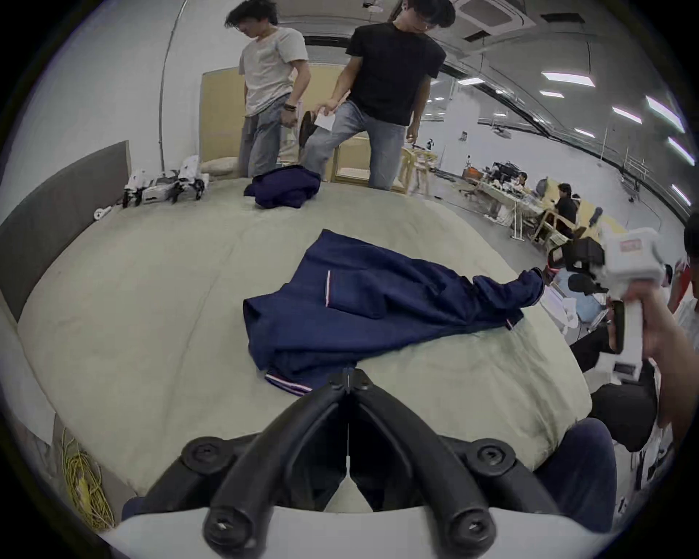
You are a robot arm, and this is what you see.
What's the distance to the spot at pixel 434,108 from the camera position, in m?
5.050 m.
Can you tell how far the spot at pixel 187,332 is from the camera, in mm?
249 mm.
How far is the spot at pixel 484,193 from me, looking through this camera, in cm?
338.7 cm.
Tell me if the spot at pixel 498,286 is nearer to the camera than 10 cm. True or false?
False.
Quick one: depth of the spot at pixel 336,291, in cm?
34.5 cm.
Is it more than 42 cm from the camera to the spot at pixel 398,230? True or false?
True.
